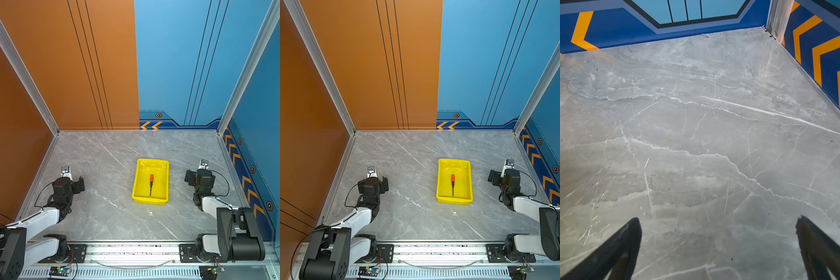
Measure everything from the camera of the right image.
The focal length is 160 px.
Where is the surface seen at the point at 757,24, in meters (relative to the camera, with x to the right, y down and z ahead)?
(0.159, -0.299, 0.407)

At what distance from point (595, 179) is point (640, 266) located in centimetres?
10.7

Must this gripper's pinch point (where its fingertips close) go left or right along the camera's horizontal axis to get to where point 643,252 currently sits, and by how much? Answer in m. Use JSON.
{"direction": "left", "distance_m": 0.063}

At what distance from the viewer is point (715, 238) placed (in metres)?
0.16

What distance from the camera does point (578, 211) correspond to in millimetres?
188

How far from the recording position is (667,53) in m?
0.34

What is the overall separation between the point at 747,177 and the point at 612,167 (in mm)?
166

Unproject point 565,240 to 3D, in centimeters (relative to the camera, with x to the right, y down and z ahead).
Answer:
(-12.9, 9.2, 17.4)

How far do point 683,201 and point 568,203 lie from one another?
0.13m

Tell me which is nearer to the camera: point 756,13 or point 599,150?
point 599,150

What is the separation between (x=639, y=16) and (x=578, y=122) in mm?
266

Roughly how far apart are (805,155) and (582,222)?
0.26 m

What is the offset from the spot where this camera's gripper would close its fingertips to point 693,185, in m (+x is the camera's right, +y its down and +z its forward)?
(-0.018, 0.002, 0.091)

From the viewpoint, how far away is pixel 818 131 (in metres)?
0.20

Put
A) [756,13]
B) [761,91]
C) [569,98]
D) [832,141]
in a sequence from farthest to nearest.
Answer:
[756,13] > [569,98] > [761,91] > [832,141]

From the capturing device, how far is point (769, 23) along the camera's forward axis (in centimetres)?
39.6

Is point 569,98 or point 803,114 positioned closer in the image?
point 803,114

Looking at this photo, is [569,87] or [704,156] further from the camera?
[569,87]

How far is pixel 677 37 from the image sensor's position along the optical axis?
41.2 cm

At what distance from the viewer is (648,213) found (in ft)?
0.58

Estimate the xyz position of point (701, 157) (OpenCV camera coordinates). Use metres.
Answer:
(0.004, 0.021, 0.203)

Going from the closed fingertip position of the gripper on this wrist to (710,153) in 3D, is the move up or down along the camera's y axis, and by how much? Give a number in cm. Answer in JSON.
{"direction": "up", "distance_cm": 3.2}

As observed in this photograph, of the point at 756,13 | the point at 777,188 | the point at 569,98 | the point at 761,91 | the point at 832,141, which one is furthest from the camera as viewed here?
the point at 756,13

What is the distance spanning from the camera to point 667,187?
0.19m

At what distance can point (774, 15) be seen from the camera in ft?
1.21

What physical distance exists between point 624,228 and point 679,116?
17.3 centimetres

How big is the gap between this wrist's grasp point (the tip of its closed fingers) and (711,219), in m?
0.07
